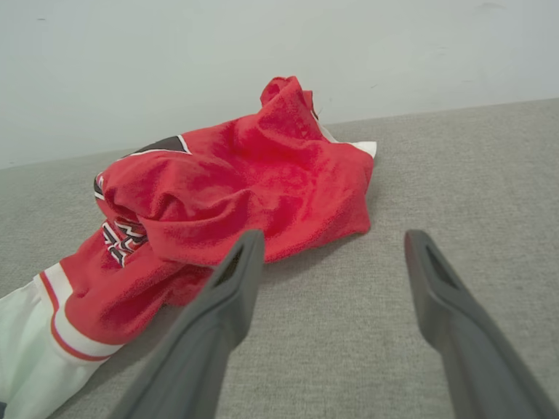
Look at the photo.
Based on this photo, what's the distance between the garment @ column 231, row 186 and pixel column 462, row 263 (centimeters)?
15.5 cm
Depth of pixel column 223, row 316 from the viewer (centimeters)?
8.0 cm
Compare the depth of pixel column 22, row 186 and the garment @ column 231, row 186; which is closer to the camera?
The garment @ column 231, row 186
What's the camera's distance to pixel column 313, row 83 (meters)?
0.555 m
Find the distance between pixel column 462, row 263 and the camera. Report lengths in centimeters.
20.2 cm
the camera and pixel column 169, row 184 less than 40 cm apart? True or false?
True
